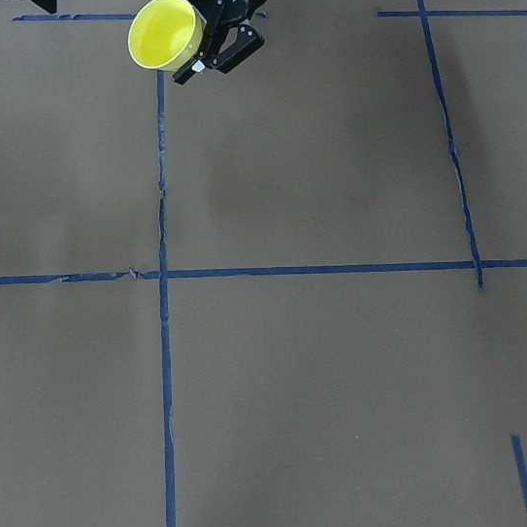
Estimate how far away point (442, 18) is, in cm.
101.6
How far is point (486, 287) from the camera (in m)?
0.845
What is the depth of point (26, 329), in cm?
80.0
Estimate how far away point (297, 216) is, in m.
0.876
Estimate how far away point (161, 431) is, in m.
0.759
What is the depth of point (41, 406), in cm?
76.4
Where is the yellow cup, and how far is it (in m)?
(161, 23), 0.763 m
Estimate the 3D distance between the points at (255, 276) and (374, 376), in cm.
18.3
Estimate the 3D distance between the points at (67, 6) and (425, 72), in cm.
53.7
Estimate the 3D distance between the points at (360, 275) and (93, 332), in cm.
33.8
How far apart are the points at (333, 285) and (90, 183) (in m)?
0.339
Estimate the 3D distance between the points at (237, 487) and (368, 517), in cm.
14.6
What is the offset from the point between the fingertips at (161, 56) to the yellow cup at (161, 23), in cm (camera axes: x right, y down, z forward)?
-0.1, -3.9, 0.9
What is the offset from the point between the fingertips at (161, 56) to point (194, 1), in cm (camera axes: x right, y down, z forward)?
3.8, -5.6, -2.3
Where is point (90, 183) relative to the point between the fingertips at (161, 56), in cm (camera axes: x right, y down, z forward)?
-10.2, 14.1, 12.4
